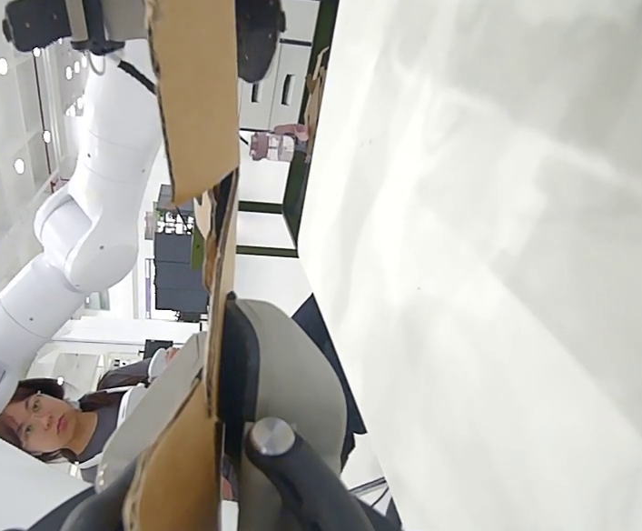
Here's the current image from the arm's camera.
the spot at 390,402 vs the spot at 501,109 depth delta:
0.122 m
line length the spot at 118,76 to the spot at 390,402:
0.386 m
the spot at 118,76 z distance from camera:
0.352 m
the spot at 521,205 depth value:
0.290 m
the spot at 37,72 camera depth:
6.268 m
